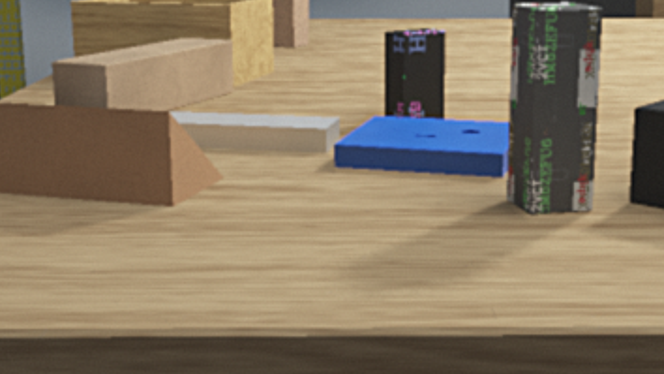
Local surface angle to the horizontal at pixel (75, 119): 90 deg
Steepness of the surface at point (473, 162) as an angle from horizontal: 88 deg
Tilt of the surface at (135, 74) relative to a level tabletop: 90 deg
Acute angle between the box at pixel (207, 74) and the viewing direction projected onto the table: 25 deg
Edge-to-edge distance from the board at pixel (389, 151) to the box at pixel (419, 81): 1.4 in
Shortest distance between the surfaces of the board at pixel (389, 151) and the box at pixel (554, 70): 1.7 in
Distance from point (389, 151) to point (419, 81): 5.3 in
